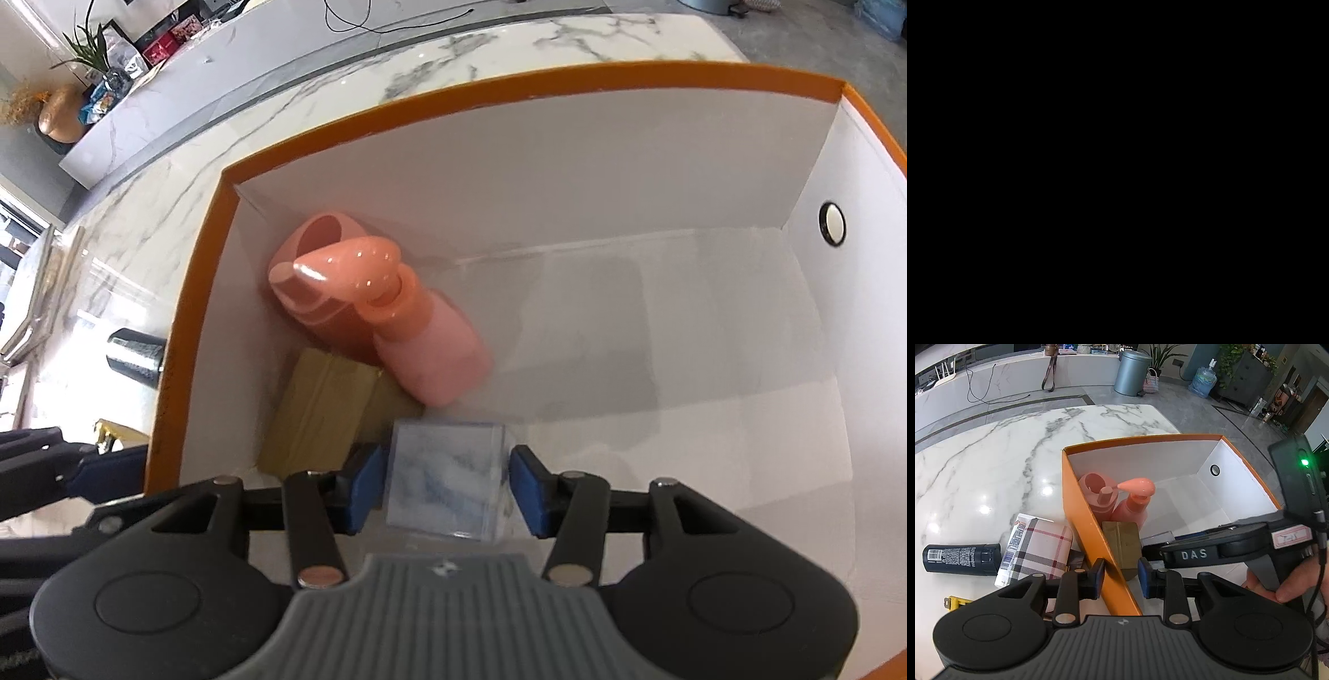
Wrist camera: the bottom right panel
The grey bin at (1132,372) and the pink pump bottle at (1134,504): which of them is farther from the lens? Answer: the grey bin
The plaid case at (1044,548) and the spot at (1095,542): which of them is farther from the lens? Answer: the plaid case at (1044,548)
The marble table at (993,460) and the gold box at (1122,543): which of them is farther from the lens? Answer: the marble table
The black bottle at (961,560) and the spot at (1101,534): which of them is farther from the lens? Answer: the black bottle at (961,560)
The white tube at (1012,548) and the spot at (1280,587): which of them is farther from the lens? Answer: the white tube at (1012,548)
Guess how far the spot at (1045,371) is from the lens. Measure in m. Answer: 1.091 m
